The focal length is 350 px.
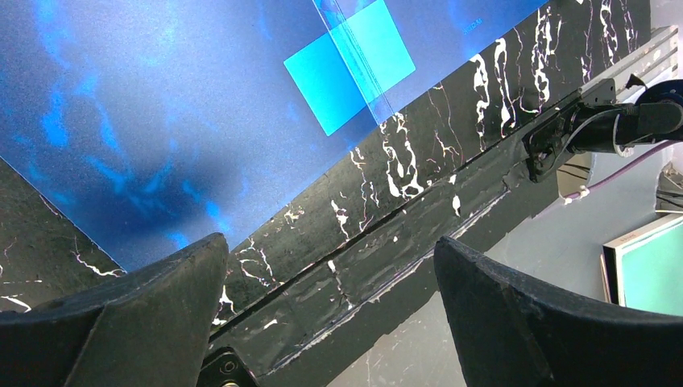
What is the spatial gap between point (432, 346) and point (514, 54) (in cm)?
35.9

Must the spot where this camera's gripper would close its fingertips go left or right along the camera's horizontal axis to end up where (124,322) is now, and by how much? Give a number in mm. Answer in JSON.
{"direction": "left", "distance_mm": 44}

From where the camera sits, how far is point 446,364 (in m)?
0.44

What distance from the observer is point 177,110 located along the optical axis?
24.8cm

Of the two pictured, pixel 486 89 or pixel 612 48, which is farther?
pixel 612 48

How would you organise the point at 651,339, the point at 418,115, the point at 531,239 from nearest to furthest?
1. the point at 651,339
2. the point at 418,115
3. the point at 531,239

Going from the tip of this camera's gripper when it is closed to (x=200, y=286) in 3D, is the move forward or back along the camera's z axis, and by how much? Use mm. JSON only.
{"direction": "back", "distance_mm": 31}

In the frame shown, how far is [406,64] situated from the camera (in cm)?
32.8

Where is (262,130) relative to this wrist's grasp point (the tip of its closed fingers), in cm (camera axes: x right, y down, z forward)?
(-5.6, -7.1, 13.0)

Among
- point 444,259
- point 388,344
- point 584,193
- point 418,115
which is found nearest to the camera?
point 444,259

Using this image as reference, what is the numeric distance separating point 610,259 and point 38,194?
2.468 feet

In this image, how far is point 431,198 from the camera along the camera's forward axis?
38.2 cm

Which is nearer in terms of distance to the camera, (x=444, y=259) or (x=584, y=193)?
(x=444, y=259)

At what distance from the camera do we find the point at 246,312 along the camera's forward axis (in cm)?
30.5

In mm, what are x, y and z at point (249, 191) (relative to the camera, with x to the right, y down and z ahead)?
(-70, -4, 283)

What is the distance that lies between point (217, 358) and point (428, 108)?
1.011 feet

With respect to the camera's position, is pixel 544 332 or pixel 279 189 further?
pixel 279 189

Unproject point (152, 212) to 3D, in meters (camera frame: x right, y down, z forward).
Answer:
(-0.133, 0.011, 0.252)

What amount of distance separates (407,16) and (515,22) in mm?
155

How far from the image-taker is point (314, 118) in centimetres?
29.7

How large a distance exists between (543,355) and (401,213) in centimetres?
29.7

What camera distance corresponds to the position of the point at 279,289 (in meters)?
0.32

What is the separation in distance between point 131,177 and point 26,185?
0.191 feet

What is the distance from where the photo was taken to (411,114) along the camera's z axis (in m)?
0.35

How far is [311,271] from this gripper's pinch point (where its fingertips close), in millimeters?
186

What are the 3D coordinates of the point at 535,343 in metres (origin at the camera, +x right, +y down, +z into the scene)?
(0.043, 0.031, 0.074)

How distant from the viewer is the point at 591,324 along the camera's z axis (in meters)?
0.06
